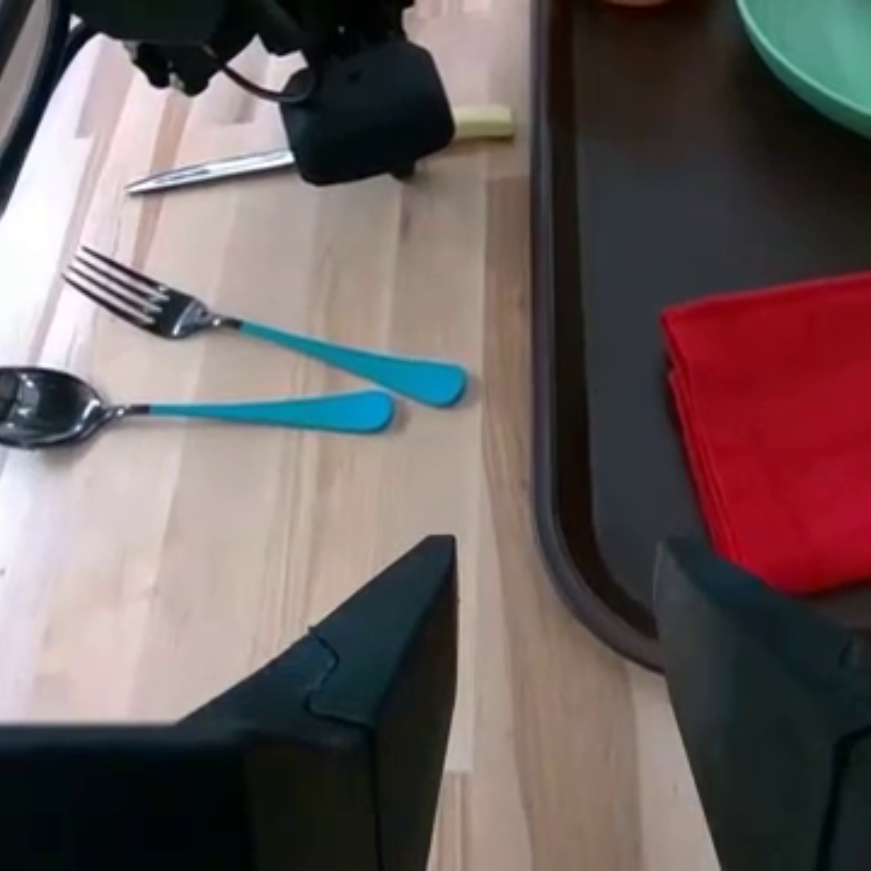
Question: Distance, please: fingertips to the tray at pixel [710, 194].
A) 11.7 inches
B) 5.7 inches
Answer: A

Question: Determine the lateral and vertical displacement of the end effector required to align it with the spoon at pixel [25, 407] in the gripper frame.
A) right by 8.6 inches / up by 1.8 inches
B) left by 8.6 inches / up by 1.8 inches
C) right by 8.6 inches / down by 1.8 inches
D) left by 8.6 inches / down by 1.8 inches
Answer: D

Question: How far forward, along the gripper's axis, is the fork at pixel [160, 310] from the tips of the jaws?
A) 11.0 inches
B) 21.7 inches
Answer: A

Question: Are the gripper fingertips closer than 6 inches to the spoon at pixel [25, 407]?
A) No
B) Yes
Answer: A

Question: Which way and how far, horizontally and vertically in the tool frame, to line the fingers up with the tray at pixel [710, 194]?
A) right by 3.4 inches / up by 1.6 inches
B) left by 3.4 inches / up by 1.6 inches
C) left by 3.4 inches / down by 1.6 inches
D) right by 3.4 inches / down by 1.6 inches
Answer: A

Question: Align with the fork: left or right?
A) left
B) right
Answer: A

